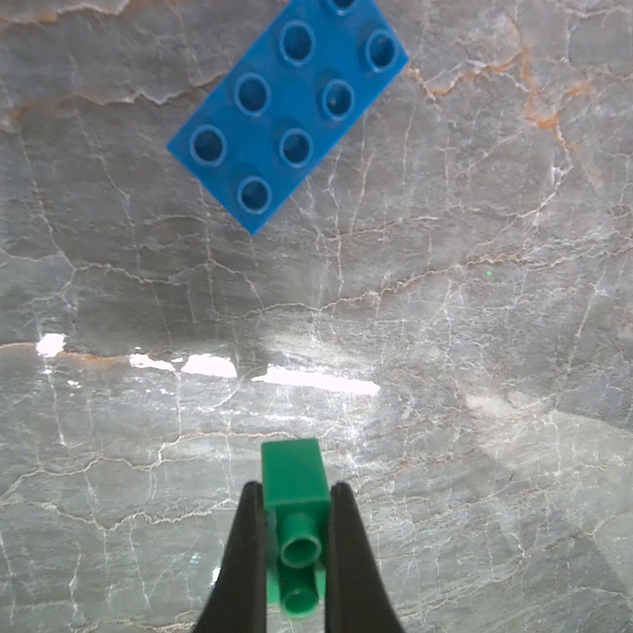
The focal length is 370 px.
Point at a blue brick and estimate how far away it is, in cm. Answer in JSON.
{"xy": [291, 98], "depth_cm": 9.7}
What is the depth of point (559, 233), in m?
0.154
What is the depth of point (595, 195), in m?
0.153
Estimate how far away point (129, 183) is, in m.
0.111
